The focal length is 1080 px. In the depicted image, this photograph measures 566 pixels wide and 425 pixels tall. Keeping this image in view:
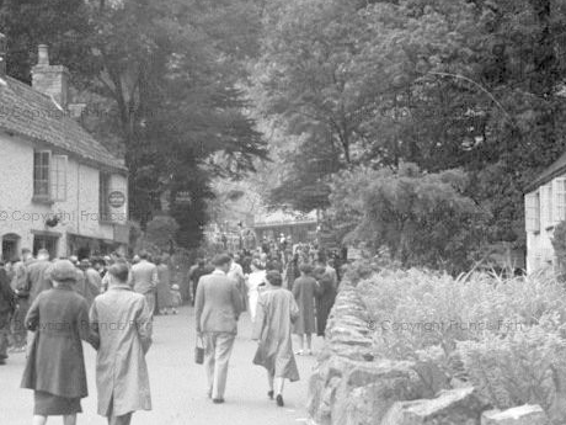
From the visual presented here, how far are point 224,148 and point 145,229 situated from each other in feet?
16.2

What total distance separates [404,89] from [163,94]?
12075 mm

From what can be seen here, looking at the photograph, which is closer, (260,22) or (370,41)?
(370,41)

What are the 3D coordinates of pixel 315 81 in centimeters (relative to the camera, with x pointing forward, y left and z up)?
(4408, -134, 534)

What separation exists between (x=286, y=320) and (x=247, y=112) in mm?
43190

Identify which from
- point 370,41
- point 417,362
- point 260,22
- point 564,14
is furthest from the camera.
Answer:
point 260,22

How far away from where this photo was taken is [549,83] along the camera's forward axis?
36187mm

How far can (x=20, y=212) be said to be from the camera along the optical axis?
2981 centimetres

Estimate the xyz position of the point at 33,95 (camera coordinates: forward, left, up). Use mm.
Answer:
(36459, 8450, 3964)

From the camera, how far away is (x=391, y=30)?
3856cm

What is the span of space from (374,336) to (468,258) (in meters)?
16.3

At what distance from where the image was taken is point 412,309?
10813 mm

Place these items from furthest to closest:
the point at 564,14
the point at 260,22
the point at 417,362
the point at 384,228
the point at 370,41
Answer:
the point at 260,22, the point at 370,41, the point at 564,14, the point at 384,228, the point at 417,362

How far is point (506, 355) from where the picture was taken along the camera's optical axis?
7.71 metres

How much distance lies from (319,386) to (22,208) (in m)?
21.3

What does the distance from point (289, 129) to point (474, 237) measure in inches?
770

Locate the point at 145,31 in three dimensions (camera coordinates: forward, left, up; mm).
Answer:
(43848, 5594, 7375)

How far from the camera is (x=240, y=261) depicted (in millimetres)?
42711

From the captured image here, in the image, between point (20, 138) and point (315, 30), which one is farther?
point (315, 30)

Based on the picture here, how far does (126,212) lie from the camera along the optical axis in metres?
39.3

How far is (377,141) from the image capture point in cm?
4108

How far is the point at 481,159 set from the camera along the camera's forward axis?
37833 millimetres

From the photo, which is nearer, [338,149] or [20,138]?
[20,138]
